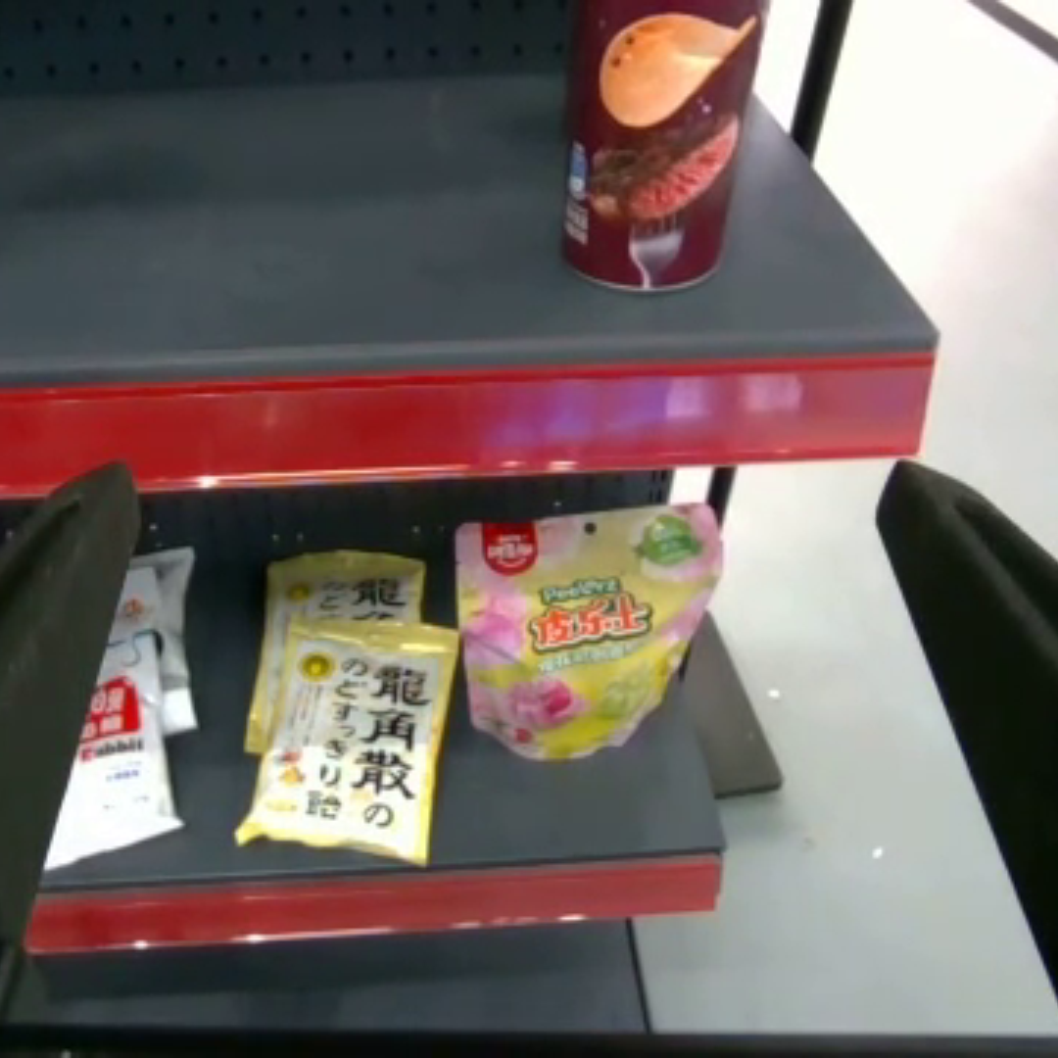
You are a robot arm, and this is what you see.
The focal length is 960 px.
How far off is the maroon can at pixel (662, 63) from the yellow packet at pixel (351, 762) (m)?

0.52

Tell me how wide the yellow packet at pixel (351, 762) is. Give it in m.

0.12

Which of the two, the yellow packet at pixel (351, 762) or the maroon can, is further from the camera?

yellow packet

